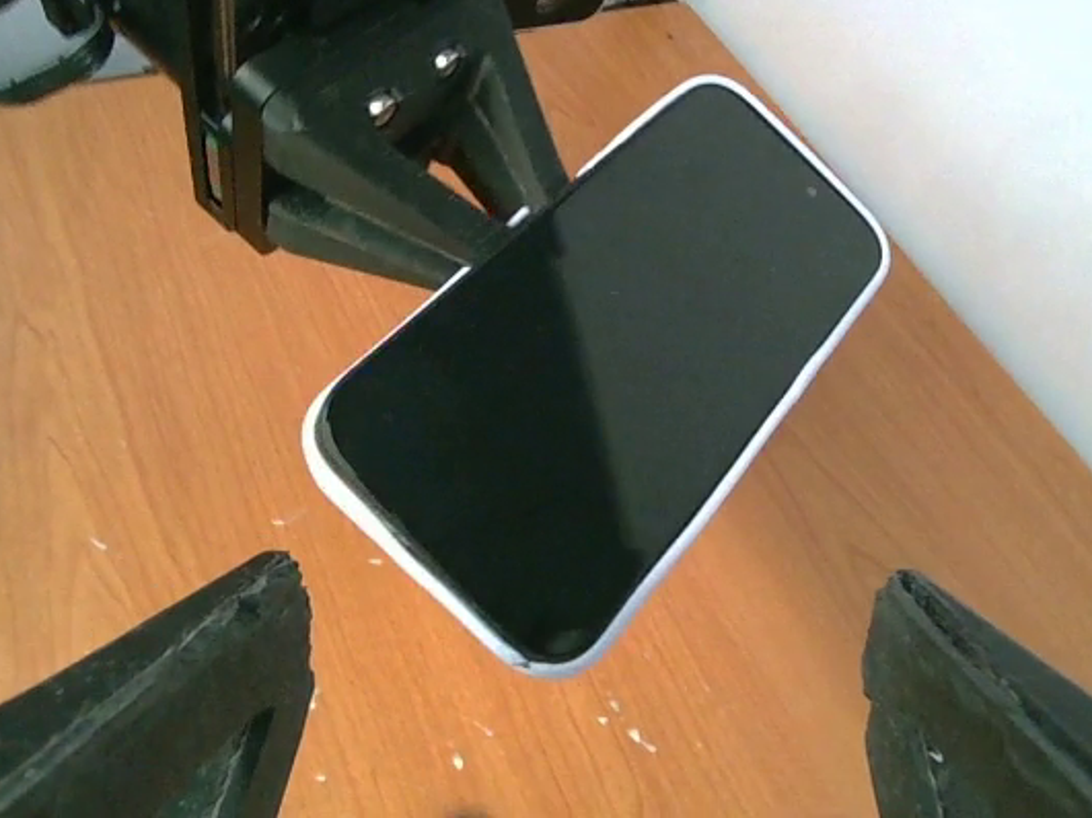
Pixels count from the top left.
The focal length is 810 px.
### How much is the width of the phone?
7.3cm wide.

### what is distance of the phone to the camera
Looks like 16.8cm.

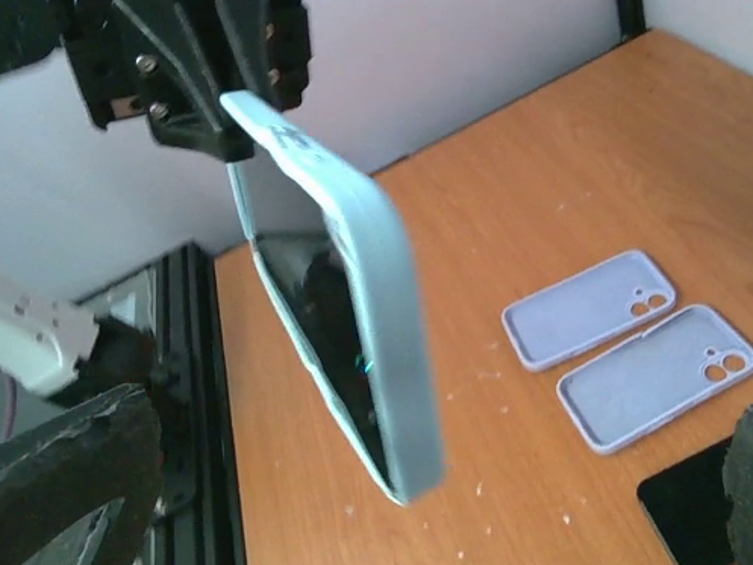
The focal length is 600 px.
### How much is the width of the case at (691, 356)?
7.7cm wide.

### what is distance of the case at (691, 356) to the camera
Looks like 49.0cm.

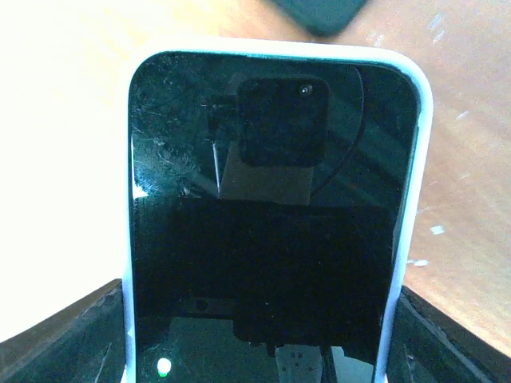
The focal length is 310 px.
### How much is the width of the dark phone at (283, 112)?
2.0cm wide.

### what is distance of the dark phone at (283, 112) to the camera
Looks like 7.3cm.

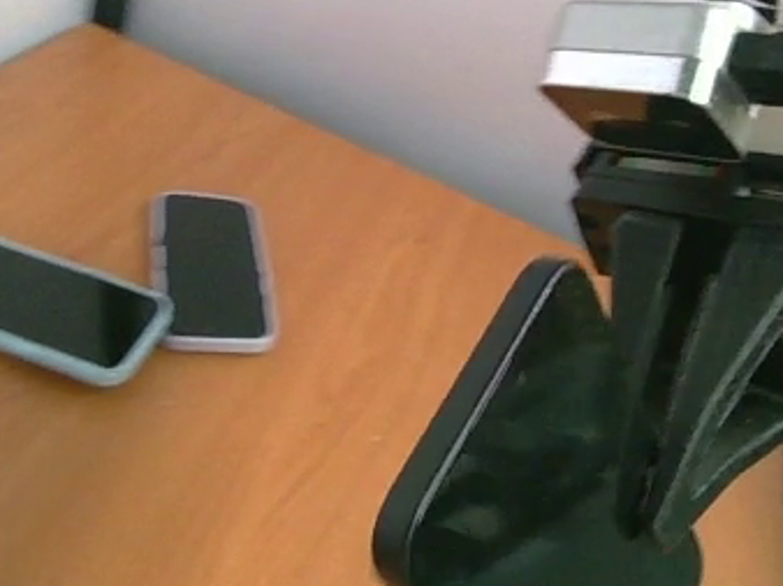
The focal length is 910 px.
### what is distance of the dark phone at (211, 267) to the camera
Looks like 62.8cm.

